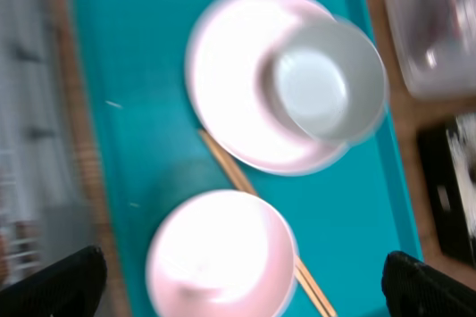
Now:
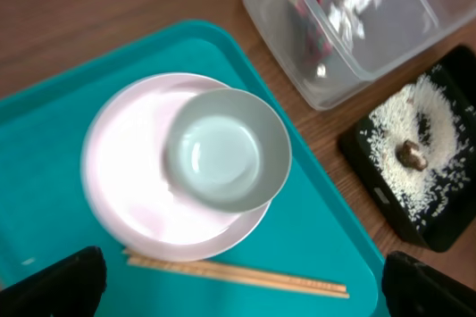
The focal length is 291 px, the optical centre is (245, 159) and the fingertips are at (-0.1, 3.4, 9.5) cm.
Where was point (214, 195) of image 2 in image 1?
[296, 121]
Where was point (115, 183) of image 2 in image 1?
[212, 72]
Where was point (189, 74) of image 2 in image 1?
[307, 1]
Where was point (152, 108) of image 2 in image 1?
[266, 19]
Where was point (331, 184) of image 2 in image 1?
[401, 166]
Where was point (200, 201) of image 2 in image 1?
[280, 122]
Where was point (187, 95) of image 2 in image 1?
[295, 21]
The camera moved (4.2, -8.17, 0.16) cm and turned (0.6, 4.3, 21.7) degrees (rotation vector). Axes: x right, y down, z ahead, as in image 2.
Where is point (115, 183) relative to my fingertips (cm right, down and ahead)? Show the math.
Same point in image 1: (212, 72)
Lens distortion: small
With the camera's turn undone = (212, 72) rotated by (-0.6, -4.3, -21.7) degrees = (160, 97)
Disparity in y = 97 - 183 = -86 px
Pixels from centre = 97 - 159 = -62 px
Depth = (focal length · move down - pixels from centre · move ahead) / disparity = (291 · (-8.17) - (-62) · 0.16) / (-86) = (-2377.47 - (-9.92)) / (-86) = -2367.55 / (-86) = 27.5 cm
Right of the camera = (x - centre x) · depth / focal length = (115 - 245) · 27.5 / 291 = -12.3 cm
Down from the camera = (y - centre y) · depth / focal length = (183 - 159) · 27.5 / 291 = 2.3 cm
From the fingertips = (right, down, depth) - fingertips = (-12.3, 2.3, 27.5) - (-0.1, 3.4, 9.5) = (-12.2, -1.1, 18.0) cm
If I closed now, would that point be between the fingertips? no
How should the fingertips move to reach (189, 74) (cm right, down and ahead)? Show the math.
Same point in image 1: (307, 1)
Lens distortion: small
With the camera's turn undone = (307, 1) rotated by (-0.6, -4.3, -21.7) degrees = (224, -2)
Disparity in y = -2 - 74 = -76 px
Pixels from centre = -2 - 159 = -161 px
Depth = (focal length · move down - pixels from centre · move ahead) / disparity = (291 · (-8.17) - (-161) · 0.16) / (-76) = (-2377.47 - (-25.76)) / (-76) = -2351.71 / (-76) = 30.9 cm
Right of the camera = (x - centre x) · depth / focal length = (189 - 245) · 30.9 / 291 = -5.9 cm
Down from the camera = (y - centre y) · depth / focal length = (74 - 159) · 30.9 / 291 = -9.0 cm
From the fingertips = (right, down, depth) - fingertips = (-5.9, -9.0, 30.9) - (-0.1, 3.4, 9.5) = (-5.8, -12.4, 21.4) cm
If I closed now, would that point be between the fingertips? no
